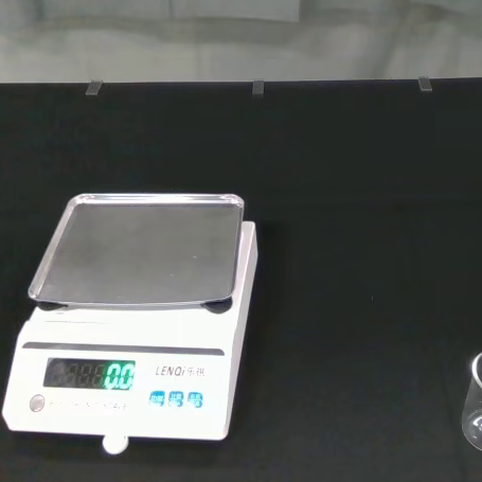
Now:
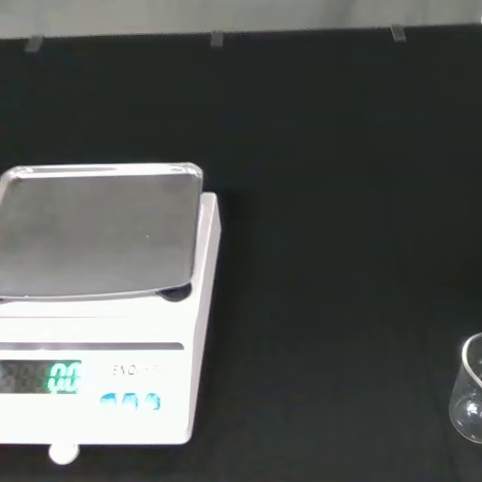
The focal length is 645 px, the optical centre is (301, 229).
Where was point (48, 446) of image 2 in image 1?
[102, 437]
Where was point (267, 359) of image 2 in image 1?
[297, 370]
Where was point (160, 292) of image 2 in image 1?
[205, 304]
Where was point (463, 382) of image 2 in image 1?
[474, 396]
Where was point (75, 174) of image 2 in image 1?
[132, 201]
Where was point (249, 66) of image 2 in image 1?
[287, 111]
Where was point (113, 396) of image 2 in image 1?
[162, 394]
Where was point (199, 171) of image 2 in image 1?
[241, 201]
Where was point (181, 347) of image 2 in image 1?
[222, 353]
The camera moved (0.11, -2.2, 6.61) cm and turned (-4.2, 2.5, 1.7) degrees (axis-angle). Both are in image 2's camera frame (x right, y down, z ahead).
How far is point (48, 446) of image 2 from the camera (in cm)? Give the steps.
In image 1: (102, 437)
Lens distortion: small
Corrected for the turn = (102, 437) rotated by (4.2, -2.5, -1.7) degrees = (81, 395)
Parallax in y = 395 - 446 = -51 px
Pixels from centre = 395 - 229 = 166 px
Depth = (focal length · move down - pixels from centre · move ahead) / parallax = (645 · (-2.2) - 166 · 6.61) / (-51) = (-1419 - 1097.26) / (-51) = -2516.26 / (-51) = 49.3 cm
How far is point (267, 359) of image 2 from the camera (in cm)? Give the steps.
In image 1: (297, 370)
Lens distortion: small
Corrected for the turn = (297, 370) rotated by (4.2, -2.5, -1.7) degrees = (273, 322)
Parallax in y = 322 - 359 = -37 px
Pixels from centre = 322 - 229 = 93 px
Depth = (focal length · move down - pixels from centre · move ahead) / parallax = (645 · (-2.2) - 93 · 6.61) / (-37) = (-1419 - 614.73) / (-37) = -2033.73 / (-37) = 55.0 cm
